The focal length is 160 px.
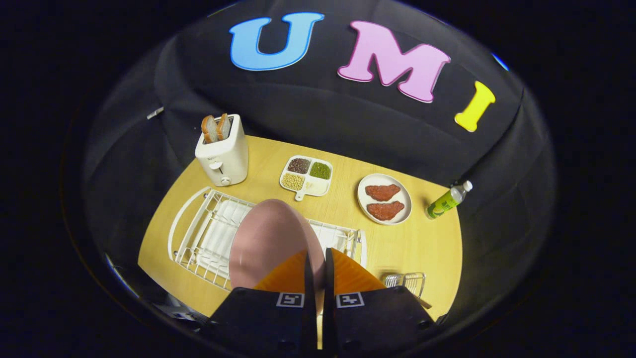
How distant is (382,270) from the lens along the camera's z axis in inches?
14.43

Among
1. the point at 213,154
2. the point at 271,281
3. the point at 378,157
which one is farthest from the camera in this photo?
the point at 378,157

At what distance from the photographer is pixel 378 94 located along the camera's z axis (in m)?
0.437

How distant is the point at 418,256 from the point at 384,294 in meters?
0.472

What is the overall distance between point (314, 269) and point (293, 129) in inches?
23.56

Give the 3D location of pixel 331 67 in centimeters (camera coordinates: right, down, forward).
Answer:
(2.9, -42.0, 37.6)

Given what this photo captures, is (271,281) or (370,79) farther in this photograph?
(370,79)

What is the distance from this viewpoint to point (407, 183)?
0.581 m

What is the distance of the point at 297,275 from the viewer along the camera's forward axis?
93 millimetres

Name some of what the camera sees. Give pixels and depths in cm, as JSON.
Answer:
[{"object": "tabletop", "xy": [412, 243], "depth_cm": 42.6}, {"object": "dish rack", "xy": [208, 233], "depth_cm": 34.4}, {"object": "plate", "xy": [268, 238], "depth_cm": 20.7}]

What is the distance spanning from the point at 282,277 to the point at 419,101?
0.642 metres

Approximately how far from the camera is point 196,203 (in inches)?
15.58

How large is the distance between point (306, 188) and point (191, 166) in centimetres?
47.5

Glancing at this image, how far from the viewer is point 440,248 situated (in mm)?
418

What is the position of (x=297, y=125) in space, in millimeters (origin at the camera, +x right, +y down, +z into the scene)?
(-93, -262, 579)

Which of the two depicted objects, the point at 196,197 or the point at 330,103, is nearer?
the point at 196,197

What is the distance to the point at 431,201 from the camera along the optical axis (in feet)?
1.783

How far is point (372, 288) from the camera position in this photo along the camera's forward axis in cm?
7.4
